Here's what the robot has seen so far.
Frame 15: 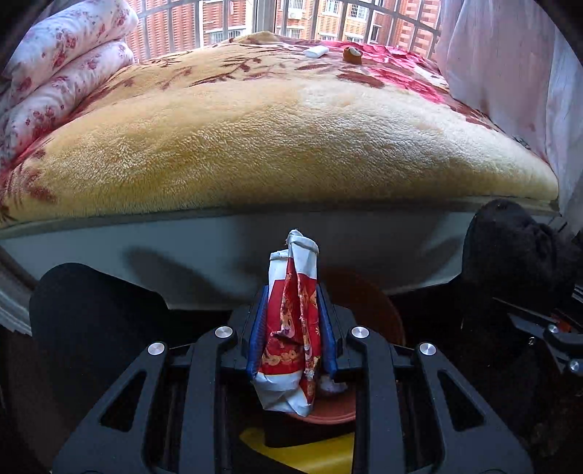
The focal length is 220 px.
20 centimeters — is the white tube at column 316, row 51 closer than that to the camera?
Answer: no
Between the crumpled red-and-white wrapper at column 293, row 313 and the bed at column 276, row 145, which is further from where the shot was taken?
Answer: the bed
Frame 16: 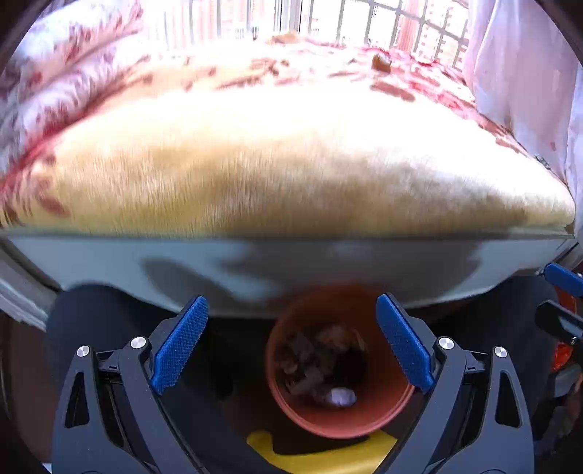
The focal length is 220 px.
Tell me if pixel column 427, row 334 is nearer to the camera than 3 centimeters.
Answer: no
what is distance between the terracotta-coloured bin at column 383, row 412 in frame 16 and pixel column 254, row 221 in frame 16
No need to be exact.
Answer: 34 centimeters
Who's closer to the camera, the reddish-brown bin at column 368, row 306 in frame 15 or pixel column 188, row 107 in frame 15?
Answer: pixel column 188, row 107 in frame 15
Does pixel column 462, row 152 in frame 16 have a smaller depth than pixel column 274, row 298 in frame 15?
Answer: no
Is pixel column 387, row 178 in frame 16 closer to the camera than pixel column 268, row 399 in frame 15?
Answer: no
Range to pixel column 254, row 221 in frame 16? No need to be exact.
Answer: 14 centimeters
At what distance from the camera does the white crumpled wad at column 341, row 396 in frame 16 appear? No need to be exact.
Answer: 34 centimeters
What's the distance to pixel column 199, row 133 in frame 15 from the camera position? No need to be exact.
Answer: 13 centimeters
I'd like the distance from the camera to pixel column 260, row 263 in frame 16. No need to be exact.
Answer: 27 centimeters
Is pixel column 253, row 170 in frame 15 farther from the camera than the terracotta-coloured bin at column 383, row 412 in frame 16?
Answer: no
